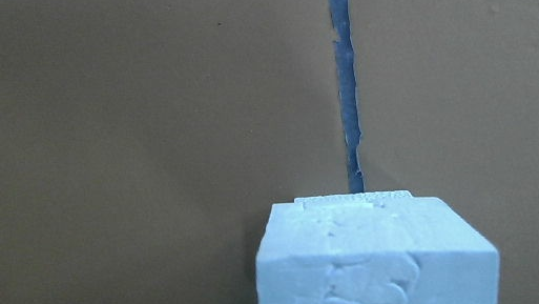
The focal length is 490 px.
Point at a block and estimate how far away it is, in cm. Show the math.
Pixel: (368, 262)
Endpoints: (256, 261), (498, 261)
Span in the image = 498 - 256 = 242 px
Physical span ~ 7.6 cm
Distance from the camera = focal length * physical span / span in the image = 490 * 7.6 / 242 = 15.4 cm
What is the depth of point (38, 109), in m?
0.238
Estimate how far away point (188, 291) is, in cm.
25.0
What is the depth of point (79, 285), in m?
0.245
